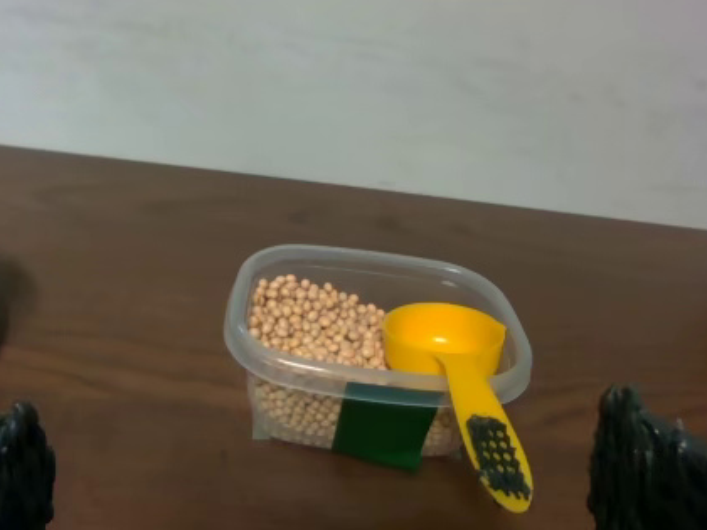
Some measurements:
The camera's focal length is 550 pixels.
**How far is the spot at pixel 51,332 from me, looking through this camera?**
34.1cm.

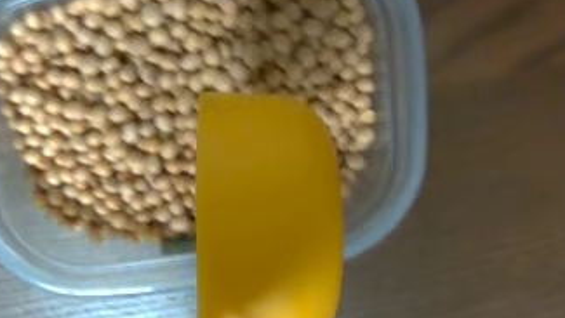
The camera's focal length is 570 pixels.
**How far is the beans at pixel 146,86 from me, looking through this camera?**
20.0cm.

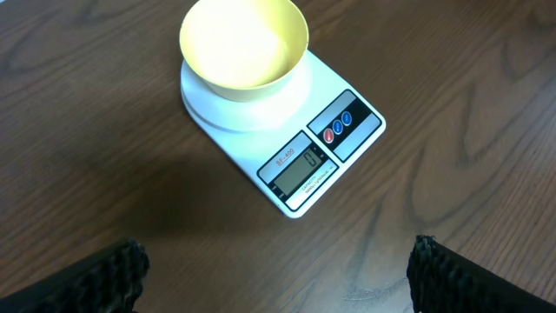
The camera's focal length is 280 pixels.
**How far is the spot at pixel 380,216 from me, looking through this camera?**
28.9cm.

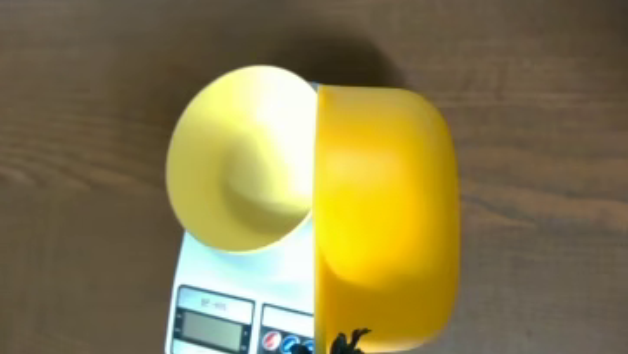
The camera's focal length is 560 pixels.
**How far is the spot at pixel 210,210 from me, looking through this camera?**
37.8cm.

